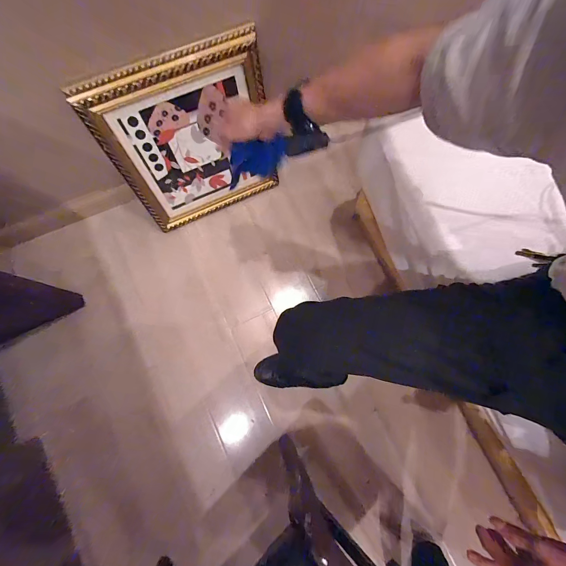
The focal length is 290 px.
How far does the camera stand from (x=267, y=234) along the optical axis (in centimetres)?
101.4

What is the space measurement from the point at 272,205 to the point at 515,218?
70.1 cm

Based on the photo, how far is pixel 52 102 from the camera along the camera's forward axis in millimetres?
826

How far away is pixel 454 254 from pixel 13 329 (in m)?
1.149

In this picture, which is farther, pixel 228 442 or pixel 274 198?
pixel 274 198

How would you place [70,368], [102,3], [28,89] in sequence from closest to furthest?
[102,3]
[28,89]
[70,368]

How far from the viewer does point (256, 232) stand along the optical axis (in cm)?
101.1

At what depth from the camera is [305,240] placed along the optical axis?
1025mm

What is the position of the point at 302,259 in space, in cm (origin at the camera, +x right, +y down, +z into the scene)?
(6.7, -8.1, 101.2)

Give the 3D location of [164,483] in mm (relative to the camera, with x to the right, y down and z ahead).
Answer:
(-348, 589, 864)

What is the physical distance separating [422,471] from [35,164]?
1.431 meters

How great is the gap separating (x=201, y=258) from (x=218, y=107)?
17.38 inches

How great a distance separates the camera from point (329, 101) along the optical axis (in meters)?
0.424

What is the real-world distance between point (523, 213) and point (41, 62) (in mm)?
1163

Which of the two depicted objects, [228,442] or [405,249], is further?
[228,442]

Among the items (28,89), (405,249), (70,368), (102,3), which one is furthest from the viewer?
(70,368)

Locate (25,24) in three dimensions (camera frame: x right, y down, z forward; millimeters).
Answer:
(-611, -612, 698)

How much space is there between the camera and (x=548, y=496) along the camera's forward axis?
555 millimetres

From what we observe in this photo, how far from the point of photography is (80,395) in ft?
3.062

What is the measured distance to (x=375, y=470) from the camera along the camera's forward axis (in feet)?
2.797

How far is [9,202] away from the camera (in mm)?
858

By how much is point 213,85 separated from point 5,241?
30.51 inches

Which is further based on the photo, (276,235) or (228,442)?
(276,235)
